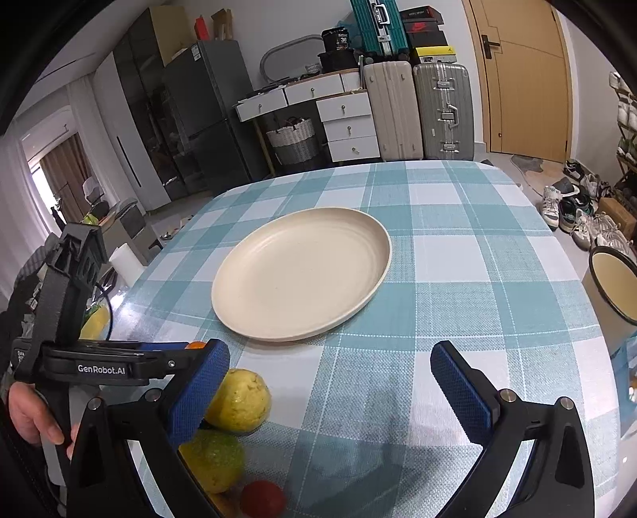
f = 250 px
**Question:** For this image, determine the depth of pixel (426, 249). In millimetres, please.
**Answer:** Depth: 263 mm.

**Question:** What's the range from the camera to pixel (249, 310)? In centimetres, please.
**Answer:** Maybe 24.8 cm.

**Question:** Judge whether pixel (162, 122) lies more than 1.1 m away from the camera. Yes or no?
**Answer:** Yes

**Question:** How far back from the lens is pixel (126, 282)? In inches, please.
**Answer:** Approximately 20.2 in.

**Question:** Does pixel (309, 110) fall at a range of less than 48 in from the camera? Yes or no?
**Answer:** No

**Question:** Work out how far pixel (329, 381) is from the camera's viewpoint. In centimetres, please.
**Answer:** The camera is 18.1 cm from pixel (329, 381).

